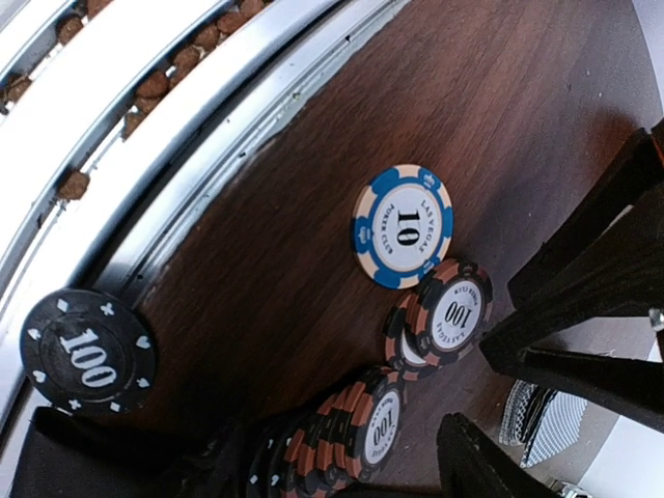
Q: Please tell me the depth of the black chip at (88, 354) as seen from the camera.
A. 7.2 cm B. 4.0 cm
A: A.
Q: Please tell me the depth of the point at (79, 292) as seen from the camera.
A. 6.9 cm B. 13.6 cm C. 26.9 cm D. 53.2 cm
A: A.
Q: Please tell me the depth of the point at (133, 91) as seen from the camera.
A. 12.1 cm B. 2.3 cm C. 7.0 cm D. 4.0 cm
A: C.
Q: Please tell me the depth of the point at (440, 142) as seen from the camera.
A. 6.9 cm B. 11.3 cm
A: B.
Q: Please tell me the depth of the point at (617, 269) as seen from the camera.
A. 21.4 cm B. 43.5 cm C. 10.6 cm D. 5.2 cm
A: D.
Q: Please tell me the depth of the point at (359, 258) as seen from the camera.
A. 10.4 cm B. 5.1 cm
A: A.
